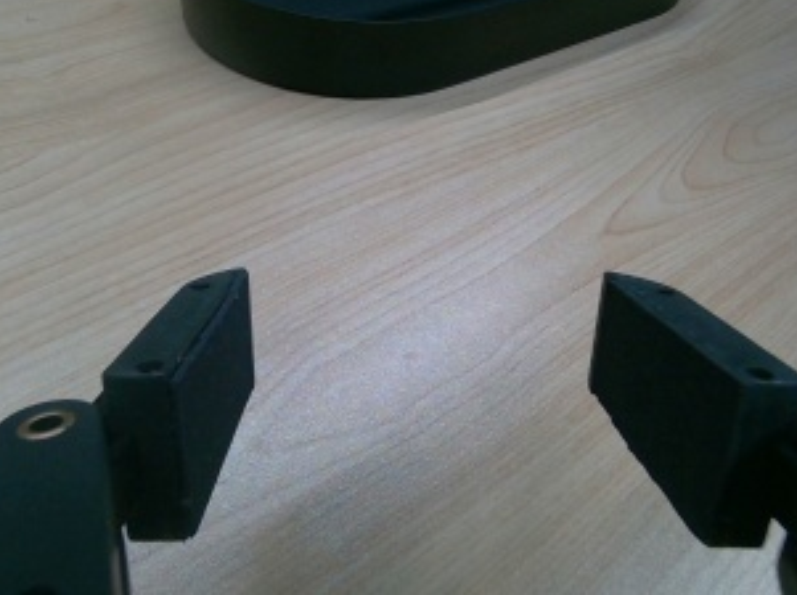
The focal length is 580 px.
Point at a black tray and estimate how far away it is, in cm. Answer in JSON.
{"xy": [327, 27], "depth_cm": 20.5}
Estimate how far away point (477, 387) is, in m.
0.144
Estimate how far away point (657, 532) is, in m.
0.124
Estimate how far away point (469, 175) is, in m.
0.199
